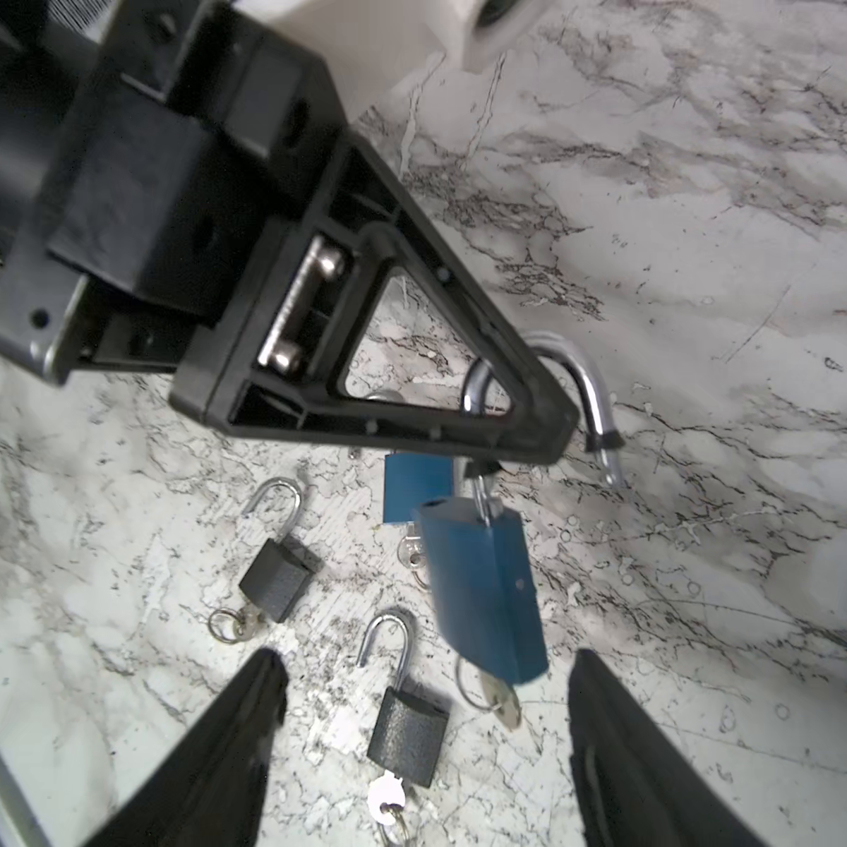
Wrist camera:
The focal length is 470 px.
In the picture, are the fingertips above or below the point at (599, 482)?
Below.

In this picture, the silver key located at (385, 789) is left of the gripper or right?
left

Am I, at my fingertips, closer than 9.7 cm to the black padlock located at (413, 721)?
No.

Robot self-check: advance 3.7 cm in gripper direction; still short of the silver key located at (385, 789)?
Yes.

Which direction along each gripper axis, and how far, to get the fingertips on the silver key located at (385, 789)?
Left: 1.8 cm; down: 15.5 cm; forward: 5.7 cm.

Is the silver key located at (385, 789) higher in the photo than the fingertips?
No.

